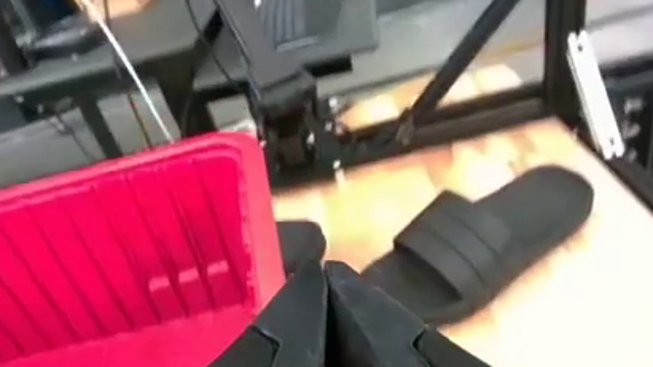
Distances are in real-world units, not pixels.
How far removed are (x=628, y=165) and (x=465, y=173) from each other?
0.590 feet

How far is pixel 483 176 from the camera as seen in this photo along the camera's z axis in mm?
677

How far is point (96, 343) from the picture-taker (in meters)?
0.555

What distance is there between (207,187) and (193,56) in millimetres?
617

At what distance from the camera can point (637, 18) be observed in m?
2.485

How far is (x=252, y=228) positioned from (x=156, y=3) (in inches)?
44.07

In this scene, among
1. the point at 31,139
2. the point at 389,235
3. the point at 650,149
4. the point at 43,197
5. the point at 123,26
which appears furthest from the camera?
the point at 31,139

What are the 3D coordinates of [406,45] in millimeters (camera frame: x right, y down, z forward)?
(483, -845, 3244)

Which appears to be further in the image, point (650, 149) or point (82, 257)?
point (650, 149)

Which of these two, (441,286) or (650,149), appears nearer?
(441,286)

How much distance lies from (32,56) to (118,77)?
28.8 centimetres

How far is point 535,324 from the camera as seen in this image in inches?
19.19

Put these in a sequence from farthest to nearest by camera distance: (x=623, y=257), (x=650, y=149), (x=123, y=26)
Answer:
(x=123, y=26) → (x=650, y=149) → (x=623, y=257)

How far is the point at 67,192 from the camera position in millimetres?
457

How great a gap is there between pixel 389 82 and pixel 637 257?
2473mm

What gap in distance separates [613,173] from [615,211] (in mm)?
73

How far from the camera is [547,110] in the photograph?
0.751 m

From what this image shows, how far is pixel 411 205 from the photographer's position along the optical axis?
0.662 m

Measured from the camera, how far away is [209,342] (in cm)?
53.1

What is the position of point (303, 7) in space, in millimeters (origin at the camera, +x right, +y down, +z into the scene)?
(-54, -389, 1148)

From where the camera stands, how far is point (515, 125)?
753 mm

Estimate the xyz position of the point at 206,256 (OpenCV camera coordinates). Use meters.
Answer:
(-0.126, 0.075, 0.524)
